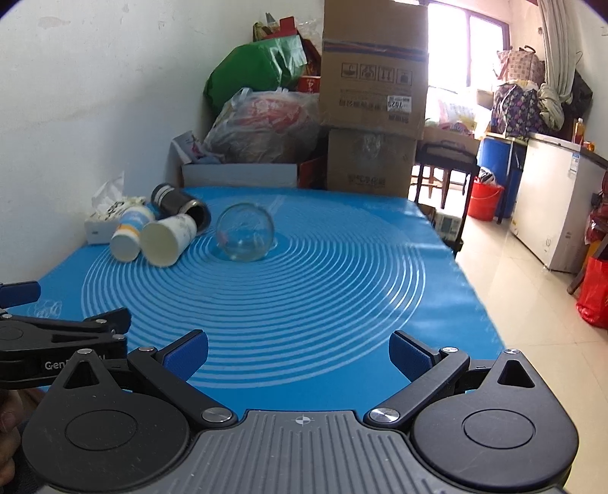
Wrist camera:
[request] What's the range from the camera to the tiled floor at (532, 304)?
A: 2057 millimetres
B: 1050 millimetres
[reply] B
[request] Order the surface at (371, 242) and the surface at (542, 210) by distance to the camera: which is closest?
A: the surface at (542, 210)
B: the surface at (371, 242)
[reply] B
[request] Tell me how far into the scene the surface at (276, 377) sits, measured from the camera.
A: 115 millimetres
B: 444 millimetres
C: 226 millimetres
D: 59 millimetres
[reply] C
[request] Estimate how far from the lens the surface at (129, 80) is.
A: 247 millimetres
B: 896 millimetres
C: 1707 millimetres
D: 471 millimetres
[reply] D
[request] From where this photo was taken, how far away is the surface at (154, 63)?
A: 70 millimetres
B: 137 millimetres
C: 270 millimetres
D: 530 millimetres
[reply] D
[request] I want the one farther from the camera, the surface at (386, 109) or the surface at (493, 119).
A: the surface at (493, 119)
B: the surface at (386, 109)
[reply] A
[request] What is the distance between the tiled floor at (532, 304) and the surface at (129, 80), measured point to point?
A: 2556 millimetres
B: 1202 millimetres
C: 1753 millimetres
[reply] C
